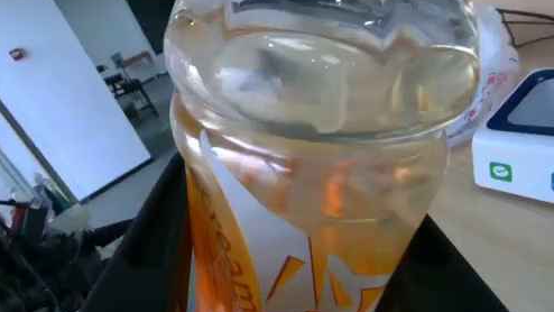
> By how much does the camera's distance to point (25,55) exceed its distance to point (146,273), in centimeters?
I'd say 232.2cm.
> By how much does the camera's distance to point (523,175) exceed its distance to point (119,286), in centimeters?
I'd say 25.7cm.
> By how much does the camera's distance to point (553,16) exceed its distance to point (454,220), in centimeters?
I'd say 28.6cm.
